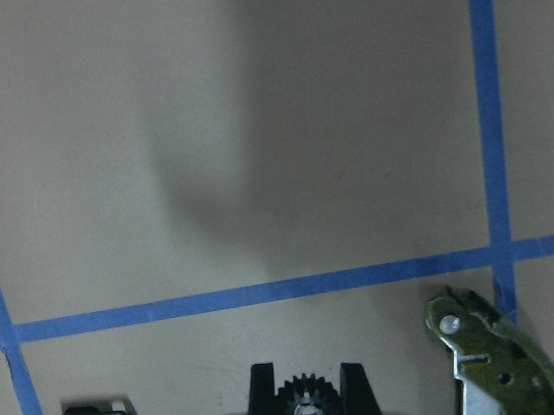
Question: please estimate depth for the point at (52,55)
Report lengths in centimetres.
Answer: About 20.1 centimetres.

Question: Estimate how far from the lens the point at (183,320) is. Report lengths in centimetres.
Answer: About 22.8 centimetres.

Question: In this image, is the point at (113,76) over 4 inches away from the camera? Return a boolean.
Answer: True

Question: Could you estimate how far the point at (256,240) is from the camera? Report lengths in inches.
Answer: About 8.7 inches.

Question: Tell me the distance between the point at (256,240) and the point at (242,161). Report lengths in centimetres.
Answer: About 3.7 centimetres.

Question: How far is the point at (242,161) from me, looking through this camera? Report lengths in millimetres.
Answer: About 212 millimetres.

